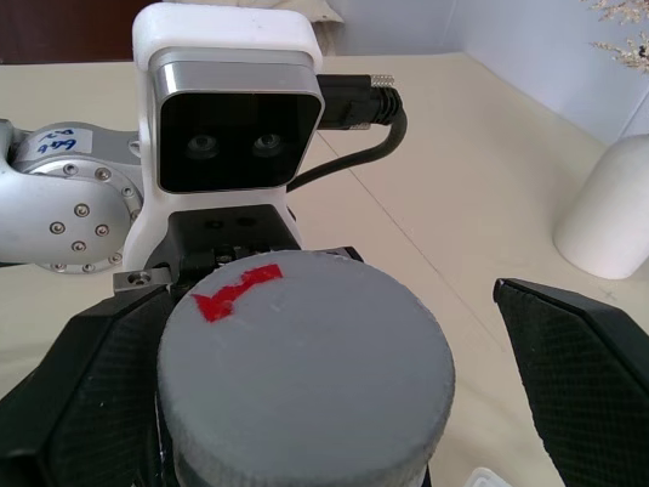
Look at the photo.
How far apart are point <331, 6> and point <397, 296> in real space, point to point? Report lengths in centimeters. The distance is about 124.0 centimeters.
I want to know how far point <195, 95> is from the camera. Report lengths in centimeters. About 10.5 centimeters from the camera.
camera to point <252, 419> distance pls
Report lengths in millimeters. I'd say 63 millimeters.
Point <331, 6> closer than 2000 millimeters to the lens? yes
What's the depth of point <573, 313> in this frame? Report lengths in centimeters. About 7.8 centimeters.
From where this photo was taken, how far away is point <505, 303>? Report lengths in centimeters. About 9.7 centimeters from the camera.
